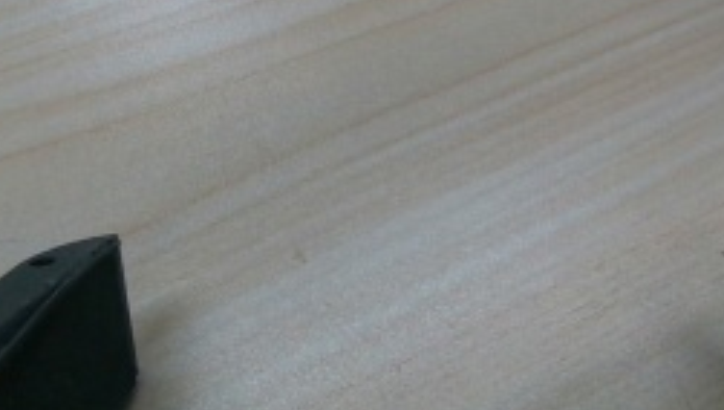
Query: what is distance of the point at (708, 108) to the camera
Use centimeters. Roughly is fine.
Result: The distance between the lens and the point at (708, 108) is 12 cm.
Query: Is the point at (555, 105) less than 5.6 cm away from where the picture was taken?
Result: No.
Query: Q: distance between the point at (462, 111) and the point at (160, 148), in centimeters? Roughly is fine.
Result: Between the point at (462, 111) and the point at (160, 148), the distance is 6 cm.
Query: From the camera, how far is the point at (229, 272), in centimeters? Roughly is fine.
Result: Relative to the camera, the point at (229, 272) sits at a depth of 10 cm.
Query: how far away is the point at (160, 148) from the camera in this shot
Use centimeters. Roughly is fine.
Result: Along the camera's viewing axis, the point at (160, 148) is 12 cm out.
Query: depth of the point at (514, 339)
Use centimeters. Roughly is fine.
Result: The depth of the point at (514, 339) is 10 cm.
